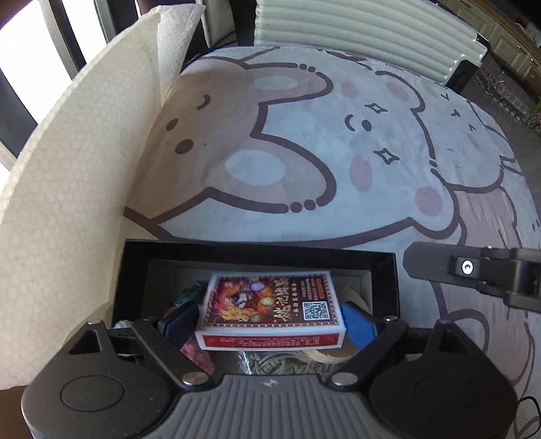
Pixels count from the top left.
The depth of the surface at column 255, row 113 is 284 millimetres.
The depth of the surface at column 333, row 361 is 166 millimetres.
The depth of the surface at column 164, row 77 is 260 millimetres.
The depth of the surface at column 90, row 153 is 149 millimetres.
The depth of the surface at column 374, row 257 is 171 millimetres.
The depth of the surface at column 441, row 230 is 243 millimetres.
